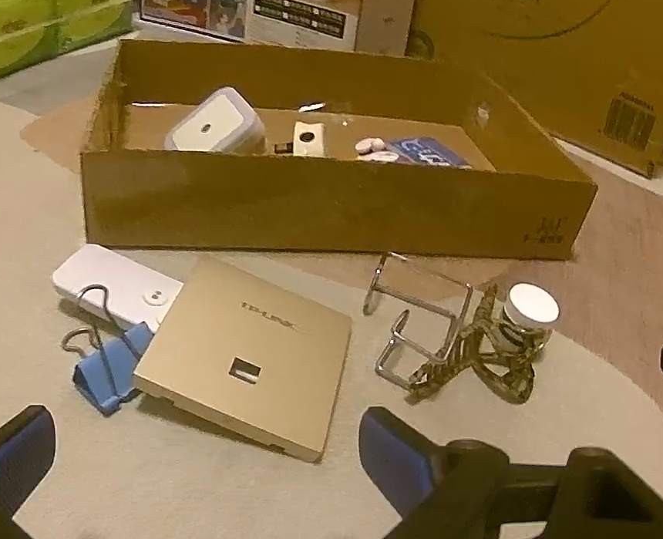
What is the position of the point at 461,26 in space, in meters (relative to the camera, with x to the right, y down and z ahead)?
(0.154, -0.265, 0.591)

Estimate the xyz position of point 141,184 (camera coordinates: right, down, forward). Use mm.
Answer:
(-102, -47, 297)

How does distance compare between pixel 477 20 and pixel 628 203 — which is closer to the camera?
pixel 628 203

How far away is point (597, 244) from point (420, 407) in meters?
0.26

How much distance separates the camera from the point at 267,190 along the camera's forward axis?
316 millimetres

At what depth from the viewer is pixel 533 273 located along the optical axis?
1.272 feet

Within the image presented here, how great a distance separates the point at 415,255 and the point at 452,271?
0.03 meters

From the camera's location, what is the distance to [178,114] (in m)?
0.47

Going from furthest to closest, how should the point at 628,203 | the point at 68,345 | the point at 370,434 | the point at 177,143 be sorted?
the point at 628,203 > the point at 177,143 > the point at 68,345 > the point at 370,434

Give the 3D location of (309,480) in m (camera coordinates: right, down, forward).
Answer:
(-0.007, 0.088, 0.230)

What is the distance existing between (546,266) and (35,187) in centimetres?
36.6

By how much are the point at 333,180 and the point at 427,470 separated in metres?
0.23

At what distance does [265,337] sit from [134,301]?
6.7cm

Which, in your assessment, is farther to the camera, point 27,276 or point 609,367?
point 609,367

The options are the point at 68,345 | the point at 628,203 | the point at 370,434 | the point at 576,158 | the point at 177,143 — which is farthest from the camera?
the point at 576,158

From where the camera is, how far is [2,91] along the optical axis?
1.539 ft

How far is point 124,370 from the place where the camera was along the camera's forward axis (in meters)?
0.24

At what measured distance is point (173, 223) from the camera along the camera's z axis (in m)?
0.32

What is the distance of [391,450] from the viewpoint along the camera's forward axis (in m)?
0.12

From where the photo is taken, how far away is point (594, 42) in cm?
53.4

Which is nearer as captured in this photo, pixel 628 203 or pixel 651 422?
pixel 651 422

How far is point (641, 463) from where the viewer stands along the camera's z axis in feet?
0.88

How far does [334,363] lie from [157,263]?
4.75 inches
